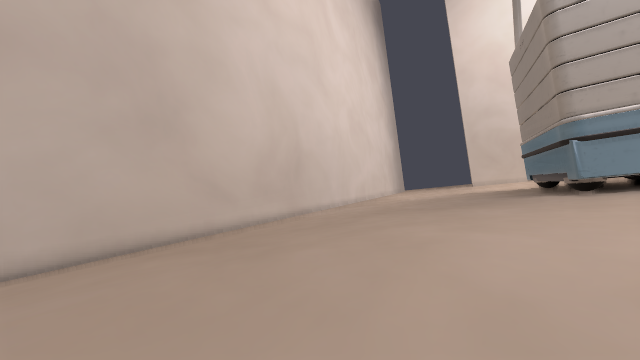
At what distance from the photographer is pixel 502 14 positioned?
208.6 centimetres

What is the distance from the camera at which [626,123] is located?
1.991ft

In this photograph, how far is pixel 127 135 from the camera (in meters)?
0.499

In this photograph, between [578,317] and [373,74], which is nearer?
[578,317]

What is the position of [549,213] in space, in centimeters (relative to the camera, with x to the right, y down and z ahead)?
(40.9, 6.0, 41.7)

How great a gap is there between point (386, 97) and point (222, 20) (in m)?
2.373

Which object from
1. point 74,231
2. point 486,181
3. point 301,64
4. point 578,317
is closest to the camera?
point 578,317

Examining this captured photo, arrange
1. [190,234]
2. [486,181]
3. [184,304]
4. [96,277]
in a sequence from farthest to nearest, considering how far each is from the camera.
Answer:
[486,181]
[190,234]
[96,277]
[184,304]

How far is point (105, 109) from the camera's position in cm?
47.2

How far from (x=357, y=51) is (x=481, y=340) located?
226.0 cm

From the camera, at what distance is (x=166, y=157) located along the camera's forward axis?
0.562m

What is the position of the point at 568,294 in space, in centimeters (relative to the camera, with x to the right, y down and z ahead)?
(15.2, 7.0, 14.3)

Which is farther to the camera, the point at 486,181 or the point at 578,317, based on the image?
the point at 486,181

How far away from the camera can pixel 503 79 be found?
6.831 ft

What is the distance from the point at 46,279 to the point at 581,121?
1195 mm

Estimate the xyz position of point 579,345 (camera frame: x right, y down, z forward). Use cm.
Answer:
(11.2, 7.2, 10.1)

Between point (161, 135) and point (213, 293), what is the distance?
1.628 feet

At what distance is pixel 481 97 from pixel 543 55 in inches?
65.22

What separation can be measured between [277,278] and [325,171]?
102.8 cm

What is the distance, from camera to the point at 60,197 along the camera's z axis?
0.404 metres

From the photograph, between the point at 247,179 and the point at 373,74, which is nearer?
the point at 247,179

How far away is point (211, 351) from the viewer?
0.409 feet

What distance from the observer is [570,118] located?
666 mm
